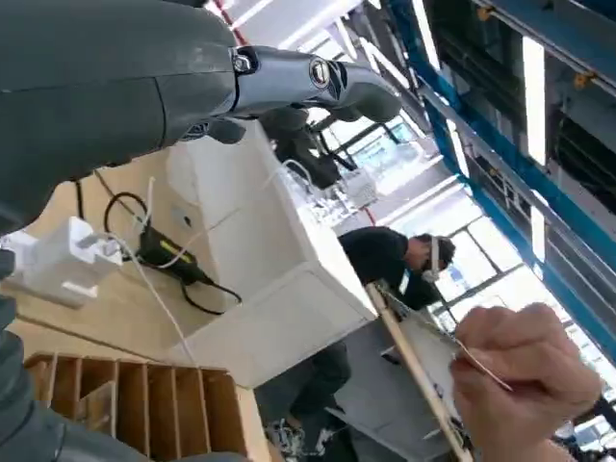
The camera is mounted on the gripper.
(1) What depth would a depth sensor at the camera report for the spot at (67, 400), in millimeters? Reply in plain English.
Solution: Its depth is about 350 mm.
(2) How far from the camera would you say the spot at (133, 435) is, in millimeters? Reply in plain English.
Solution: It's about 357 mm away.
(3) Camera-to-spot at (47, 358) range, in millimeters? Reply in plain English.
Solution: Somewhere near 354 mm.
(4) distance camera the spot at (125, 433)
I need it in millimeters. Reply in plain English.
Solution: Its depth is about 359 mm.
